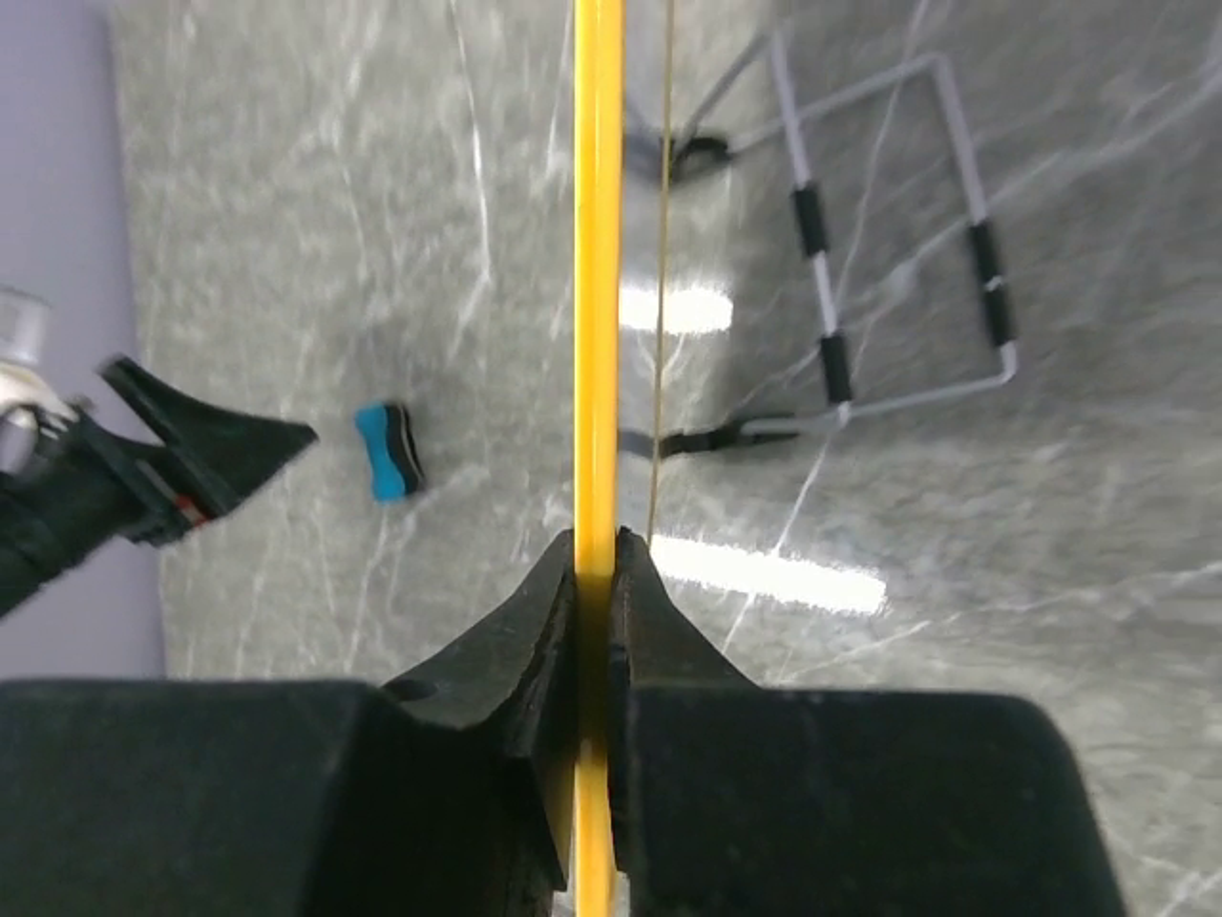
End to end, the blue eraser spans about 6.9 cm.
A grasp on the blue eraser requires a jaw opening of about 3.4 cm.
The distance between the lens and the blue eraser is 53.2 cm.
